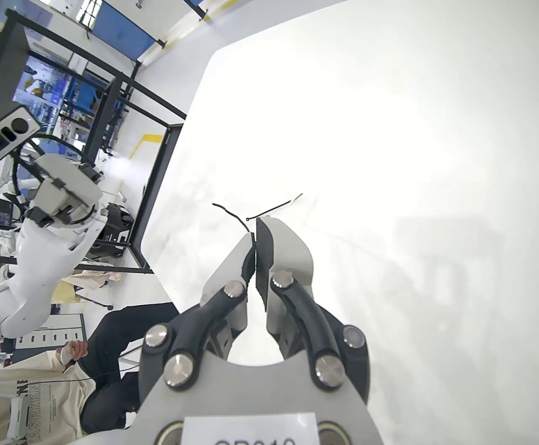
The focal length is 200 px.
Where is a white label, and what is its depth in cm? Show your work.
Location: (279, 428)
Edge pixels: (183, 428), (317, 428)
Apparent size = 317 - 183 = 134 px
True size ≈ 3.4 cm
Depth = focal length * true size / apparent size = 200 * 3.4 / 134 = 5.1 cm
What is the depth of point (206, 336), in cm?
7.1
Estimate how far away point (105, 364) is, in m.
0.913
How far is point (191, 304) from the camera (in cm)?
38.2
